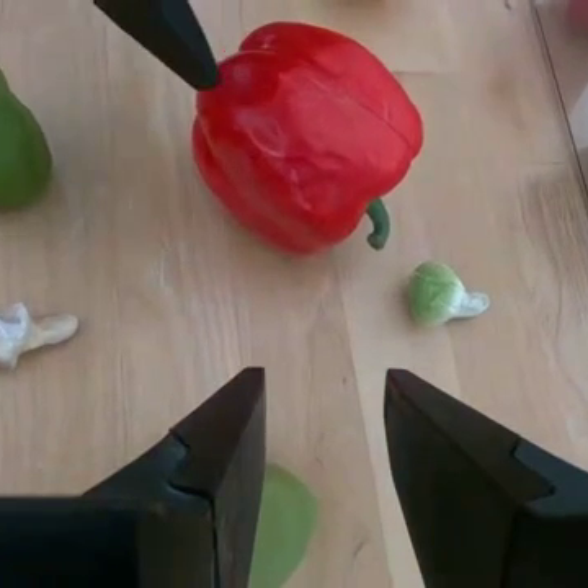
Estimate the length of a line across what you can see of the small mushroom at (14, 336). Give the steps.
Physical span ≈ 2.3 cm
Endpoints: (14, 304), (14, 368)
Span in pixels = 368 - 304 = 64 px
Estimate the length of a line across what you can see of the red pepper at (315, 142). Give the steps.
Physical span ≈ 7.7 cm
Endpoints: (198, 99), (402, 175)
Span in pixels = √((402 - 198)² + (175 - 99)²) = 218 px
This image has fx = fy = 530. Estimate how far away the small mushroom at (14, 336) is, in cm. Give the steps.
Depth = focal length × physical span / span in pixels = 530 × 2.3 / 64 = 19.0 cm
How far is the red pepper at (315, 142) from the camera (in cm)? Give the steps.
Depth = focal length × physical span / span in pixels = 530 × 7.7 / 218 = 18.7 cm
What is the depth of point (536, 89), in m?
0.296
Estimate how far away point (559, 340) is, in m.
0.250
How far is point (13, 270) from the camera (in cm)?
20.9
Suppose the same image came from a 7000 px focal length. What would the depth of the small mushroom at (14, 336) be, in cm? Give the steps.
Depth = focal length × physical span / span in pixels = 7000 × 2.3 / 64 = 251.6 cm
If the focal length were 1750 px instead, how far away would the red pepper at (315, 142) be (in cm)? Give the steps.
Depth = focal length × physical span / span in pixels = 1750 × 7.7 / 218 = 61.8 cm
